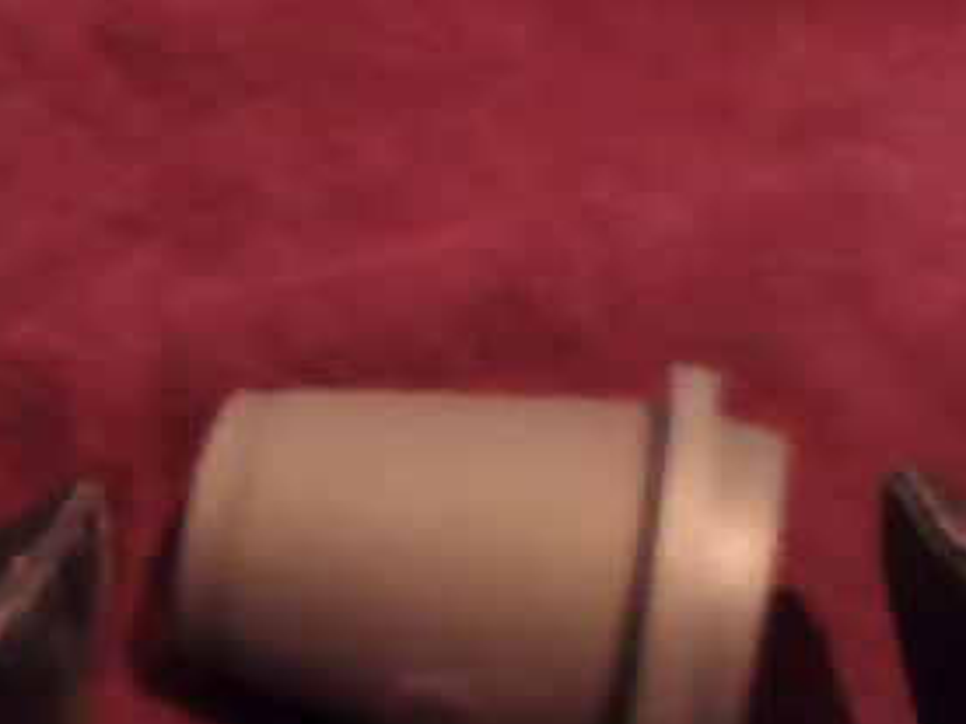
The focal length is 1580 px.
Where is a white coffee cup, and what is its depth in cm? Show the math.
Location: (509, 582)
Endpoints: (193, 491), (756, 632)
Apparent span = √((756 - 193)² + (632 - 491)²) = 580 px
True span ≈ 4.3 cm
Depth = focal length × true span / apparent span = 1580 × 4.3 / 580 = 11.7 cm
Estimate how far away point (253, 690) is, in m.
0.125
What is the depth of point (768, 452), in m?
0.118
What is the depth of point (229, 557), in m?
0.119
